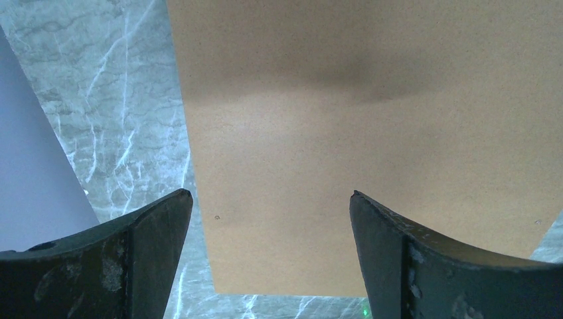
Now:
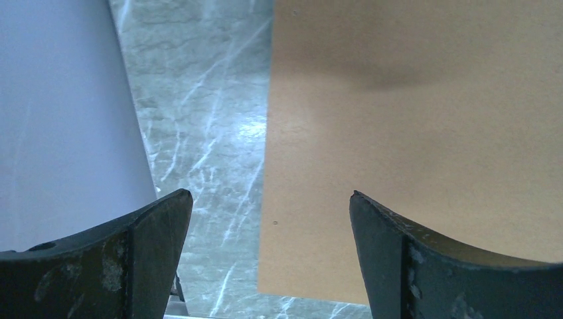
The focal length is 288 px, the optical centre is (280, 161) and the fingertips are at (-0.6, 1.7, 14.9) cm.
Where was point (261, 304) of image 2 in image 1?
[223, 304]
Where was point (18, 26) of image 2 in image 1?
out of view
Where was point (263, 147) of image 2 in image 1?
[187, 135]
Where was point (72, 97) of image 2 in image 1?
out of view
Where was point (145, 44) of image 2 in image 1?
[29, 26]
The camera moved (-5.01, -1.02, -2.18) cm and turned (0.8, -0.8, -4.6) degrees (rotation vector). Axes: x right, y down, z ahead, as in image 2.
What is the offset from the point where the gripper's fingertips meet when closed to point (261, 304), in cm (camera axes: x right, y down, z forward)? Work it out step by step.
In image 1: (223, 304)
Lens distortion: small
With the camera's turn undone = (223, 304) rotated by (-0.8, 0.8, 4.6) degrees = (215, 304)
Shift in x = 215 - 261 = -46 px
Pixels from centre = 215 - 280 = -65 px
Depth = (focal length * move right - pixels from centre * move ahead) / shift = (288 * (-5.01) - (-65) * (-2.18)) / (-46) = (-1442.88 - 141.7) / (-46) = -1584.58 / (-46) = 34.4 cm
Right of the camera = (x - centre x) * depth / focal length = (261 - 280) * 34.4 / 288 = -2.3 cm
Down from the camera = (y - centre y) * depth / focal length = (304 - 161) * 34.4 / 288 = 17.1 cm
Offset = (right, down, depth) - fingertips = (-2.3, 17.1, 34.4) - (-0.6, 1.7, 14.9) = (-1.7, 15.4, 19.5) cm
Between the fingers? no
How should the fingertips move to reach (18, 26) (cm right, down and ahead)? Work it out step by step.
In image 1: out of view, so can't triangulate
Depth by eye ~ 18.8 cm
Right of the camera ~ -17.4 cm
Down from the camera ~ -8.9 cm
Offset = (right, down, depth) - fingertips = (-17.4, -8.9, 18.8) - (-0.6, 1.7, 14.9) = (-16.8, -10.6, 3.9) cm
Between the fingers? no
